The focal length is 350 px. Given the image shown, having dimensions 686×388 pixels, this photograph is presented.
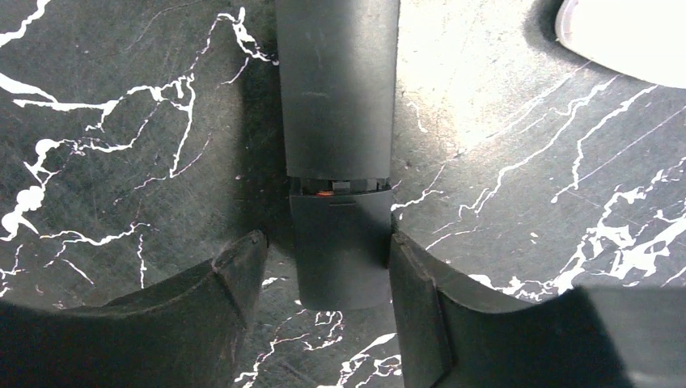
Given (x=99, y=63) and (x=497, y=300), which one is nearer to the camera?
(x=497, y=300)

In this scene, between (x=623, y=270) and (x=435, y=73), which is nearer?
(x=435, y=73)

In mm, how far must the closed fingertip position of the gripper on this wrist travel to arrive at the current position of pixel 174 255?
69

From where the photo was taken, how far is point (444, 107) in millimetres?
129

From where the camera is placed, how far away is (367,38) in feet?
0.348

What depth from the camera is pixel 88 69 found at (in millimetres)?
121

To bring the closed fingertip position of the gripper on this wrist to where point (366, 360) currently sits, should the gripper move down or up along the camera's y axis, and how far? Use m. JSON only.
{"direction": "down", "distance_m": 0.070}

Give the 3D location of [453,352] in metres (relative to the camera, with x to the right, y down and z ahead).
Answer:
(0.020, 0.029, 0.065)

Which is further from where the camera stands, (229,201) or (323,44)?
(229,201)

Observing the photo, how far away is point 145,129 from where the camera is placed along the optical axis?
0.429 feet

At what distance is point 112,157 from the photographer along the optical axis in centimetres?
13.6

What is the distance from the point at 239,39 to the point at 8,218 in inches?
4.99

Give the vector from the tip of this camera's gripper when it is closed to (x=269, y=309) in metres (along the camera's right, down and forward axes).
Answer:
(-0.028, 0.037, 0.021)

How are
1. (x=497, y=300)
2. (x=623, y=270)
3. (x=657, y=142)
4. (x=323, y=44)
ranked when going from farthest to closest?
(x=623, y=270)
(x=657, y=142)
(x=323, y=44)
(x=497, y=300)

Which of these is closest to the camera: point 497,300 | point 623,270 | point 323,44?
point 497,300

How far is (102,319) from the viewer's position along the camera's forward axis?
0.153 ft

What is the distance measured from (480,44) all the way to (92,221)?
16.9 centimetres

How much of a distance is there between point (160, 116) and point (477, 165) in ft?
0.402

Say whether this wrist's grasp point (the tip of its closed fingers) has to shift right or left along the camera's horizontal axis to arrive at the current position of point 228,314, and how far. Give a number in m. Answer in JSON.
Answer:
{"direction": "left", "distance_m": 0.024}

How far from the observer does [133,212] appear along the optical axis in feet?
0.480

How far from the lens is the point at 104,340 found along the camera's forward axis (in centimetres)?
4.8

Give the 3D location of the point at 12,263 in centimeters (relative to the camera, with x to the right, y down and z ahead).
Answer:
(-15.0, 3.0, 15.7)

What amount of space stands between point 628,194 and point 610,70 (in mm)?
55

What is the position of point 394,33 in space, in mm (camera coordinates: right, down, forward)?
(16, -51, 109)

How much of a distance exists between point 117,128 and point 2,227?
0.075 metres

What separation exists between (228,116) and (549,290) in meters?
0.164

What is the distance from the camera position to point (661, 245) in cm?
15.6
